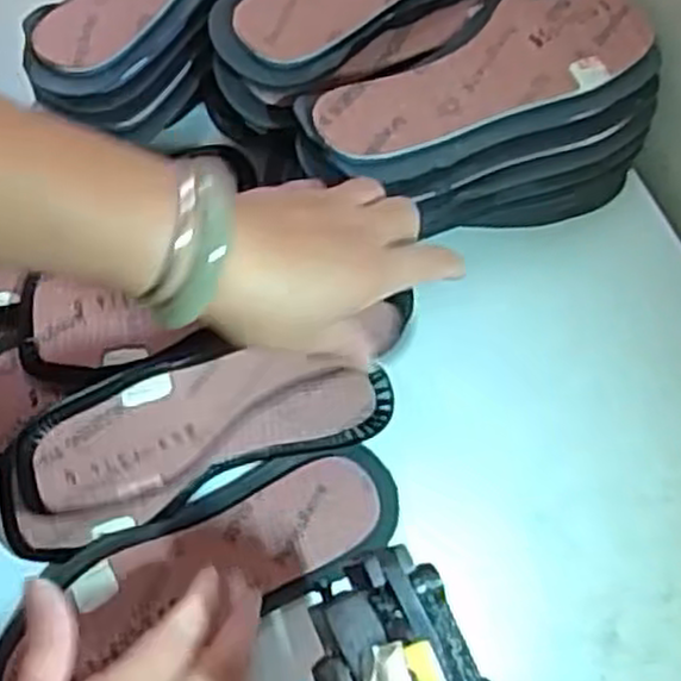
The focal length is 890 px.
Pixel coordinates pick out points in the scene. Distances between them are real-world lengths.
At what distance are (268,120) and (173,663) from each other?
0.993ft

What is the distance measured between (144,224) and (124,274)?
0.92 inches

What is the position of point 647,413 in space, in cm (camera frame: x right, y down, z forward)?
(18.7, 4.4, 57.3)

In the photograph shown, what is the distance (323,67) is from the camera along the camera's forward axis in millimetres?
513

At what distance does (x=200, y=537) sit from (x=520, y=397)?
21.2 centimetres

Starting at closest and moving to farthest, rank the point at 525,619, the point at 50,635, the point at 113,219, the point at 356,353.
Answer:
the point at 113,219, the point at 50,635, the point at 356,353, the point at 525,619

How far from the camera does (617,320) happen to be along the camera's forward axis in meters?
0.58

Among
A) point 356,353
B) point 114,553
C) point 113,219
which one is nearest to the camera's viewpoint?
point 113,219

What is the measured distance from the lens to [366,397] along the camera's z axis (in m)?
0.52

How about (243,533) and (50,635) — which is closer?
(50,635)

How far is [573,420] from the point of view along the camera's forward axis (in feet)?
1.85

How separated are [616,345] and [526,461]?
3.82 inches

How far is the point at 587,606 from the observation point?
536 millimetres

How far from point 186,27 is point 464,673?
15.13 inches

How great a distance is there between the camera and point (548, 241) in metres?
0.58

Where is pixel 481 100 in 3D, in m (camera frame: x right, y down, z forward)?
(0.081, -0.138, 0.514)

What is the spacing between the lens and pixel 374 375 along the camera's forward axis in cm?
52.4

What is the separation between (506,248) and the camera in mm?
573

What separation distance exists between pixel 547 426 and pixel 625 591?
101mm

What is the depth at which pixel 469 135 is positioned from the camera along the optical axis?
1.683ft

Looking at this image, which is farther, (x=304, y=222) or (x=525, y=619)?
(x=525, y=619)

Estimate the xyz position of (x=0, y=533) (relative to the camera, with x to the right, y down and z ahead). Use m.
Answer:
(-0.191, 0.109, 0.494)

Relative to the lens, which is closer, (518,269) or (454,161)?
(454,161)
